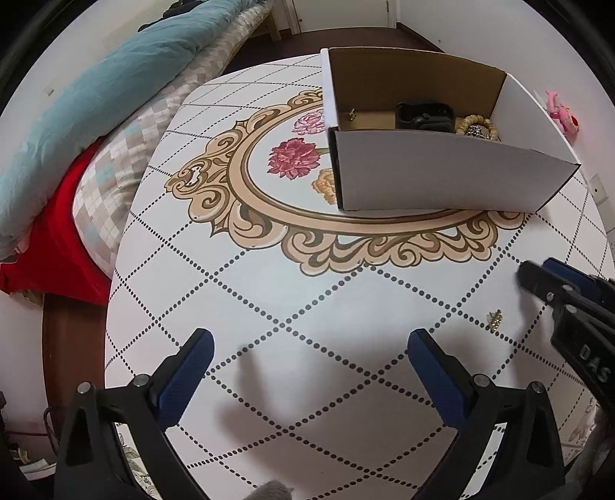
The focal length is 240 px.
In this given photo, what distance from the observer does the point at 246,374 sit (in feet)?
0.433

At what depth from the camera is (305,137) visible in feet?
0.618

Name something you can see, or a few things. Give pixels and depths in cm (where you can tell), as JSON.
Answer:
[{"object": "small gold earring", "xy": [494, 319], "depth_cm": 11.5}, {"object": "teal quilt", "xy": [95, 95]}, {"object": "white cardboard box", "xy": [442, 172], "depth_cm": 11.0}, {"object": "bead bracelet", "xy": [476, 121]}, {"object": "round patterned table", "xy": [307, 307], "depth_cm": 14.0}, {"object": "red cover", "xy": [57, 250]}]

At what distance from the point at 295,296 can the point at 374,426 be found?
95mm

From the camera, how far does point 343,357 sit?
12.7cm

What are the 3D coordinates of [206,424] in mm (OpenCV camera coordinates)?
(-71, 113, 123)

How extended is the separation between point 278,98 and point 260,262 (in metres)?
0.197

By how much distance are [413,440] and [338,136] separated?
17.2 centimetres

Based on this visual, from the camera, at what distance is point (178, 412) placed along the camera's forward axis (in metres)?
0.066

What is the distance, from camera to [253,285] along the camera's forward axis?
15.1cm

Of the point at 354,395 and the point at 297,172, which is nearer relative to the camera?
the point at 354,395

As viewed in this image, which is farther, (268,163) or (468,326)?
(268,163)

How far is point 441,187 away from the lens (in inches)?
4.82

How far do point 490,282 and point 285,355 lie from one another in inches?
5.59

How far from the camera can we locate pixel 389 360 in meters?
0.122

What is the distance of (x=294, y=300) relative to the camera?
143 millimetres

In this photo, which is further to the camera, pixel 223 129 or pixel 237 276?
pixel 223 129

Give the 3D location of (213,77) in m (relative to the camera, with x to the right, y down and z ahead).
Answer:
(-0.219, -0.419, 0.384)
